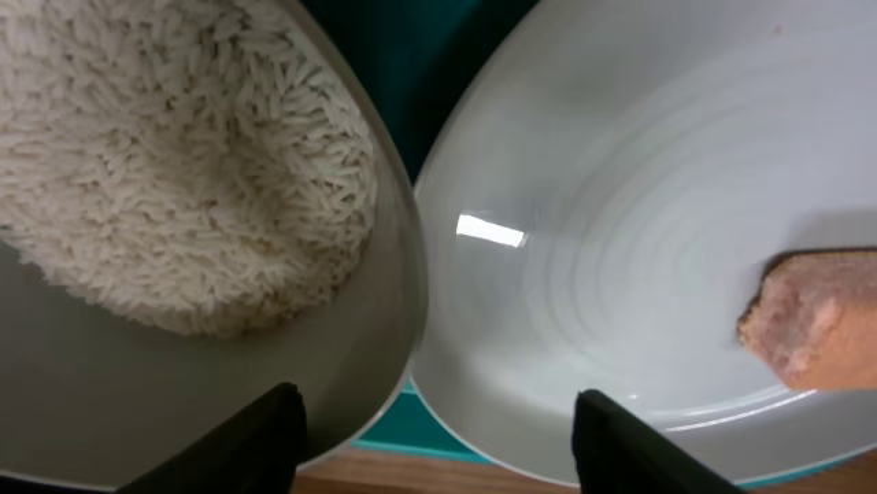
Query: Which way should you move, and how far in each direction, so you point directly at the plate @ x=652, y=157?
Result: 5.1 cm right, then 4.6 cm up
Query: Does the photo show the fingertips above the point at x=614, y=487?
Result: yes
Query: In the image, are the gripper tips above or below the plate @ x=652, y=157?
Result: below
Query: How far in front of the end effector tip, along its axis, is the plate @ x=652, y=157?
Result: approximately 3.2 cm
